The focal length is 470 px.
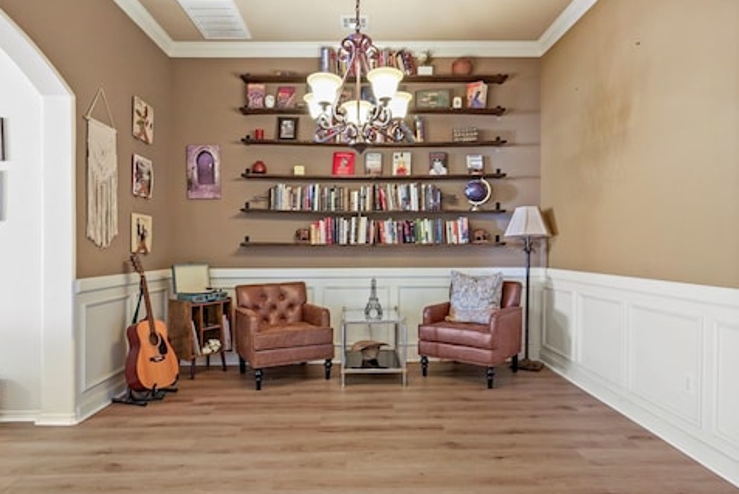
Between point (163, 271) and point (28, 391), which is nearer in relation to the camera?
point (28, 391)

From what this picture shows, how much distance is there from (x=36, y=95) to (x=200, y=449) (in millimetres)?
2448

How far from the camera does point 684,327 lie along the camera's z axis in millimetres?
2621

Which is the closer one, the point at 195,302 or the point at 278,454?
the point at 278,454

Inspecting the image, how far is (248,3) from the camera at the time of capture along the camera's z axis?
393cm

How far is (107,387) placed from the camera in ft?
11.2

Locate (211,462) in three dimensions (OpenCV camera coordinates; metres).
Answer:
(-0.84, 1.14, 2.44)

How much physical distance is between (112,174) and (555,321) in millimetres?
3934

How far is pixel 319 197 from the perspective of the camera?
184 inches

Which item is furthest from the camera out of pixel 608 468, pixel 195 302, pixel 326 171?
pixel 326 171

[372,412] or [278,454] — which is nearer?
[278,454]

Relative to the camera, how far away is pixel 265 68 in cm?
479

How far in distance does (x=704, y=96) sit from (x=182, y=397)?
3883 mm

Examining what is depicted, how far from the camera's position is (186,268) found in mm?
4393

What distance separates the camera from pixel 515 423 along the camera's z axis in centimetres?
301

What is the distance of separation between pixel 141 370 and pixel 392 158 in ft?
9.71

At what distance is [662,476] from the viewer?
2.28m

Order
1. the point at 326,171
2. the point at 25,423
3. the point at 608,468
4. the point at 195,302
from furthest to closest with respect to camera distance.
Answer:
the point at 326,171 → the point at 195,302 → the point at 25,423 → the point at 608,468

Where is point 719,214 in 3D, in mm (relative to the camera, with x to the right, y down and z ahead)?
(1766, -159, 2412)

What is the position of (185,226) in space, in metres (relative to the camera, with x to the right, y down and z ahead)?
(-1.85, -0.19, 4.75)

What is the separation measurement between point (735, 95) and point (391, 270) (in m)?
3.02

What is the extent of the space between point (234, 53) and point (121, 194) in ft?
6.22

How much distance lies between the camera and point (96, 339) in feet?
10.8
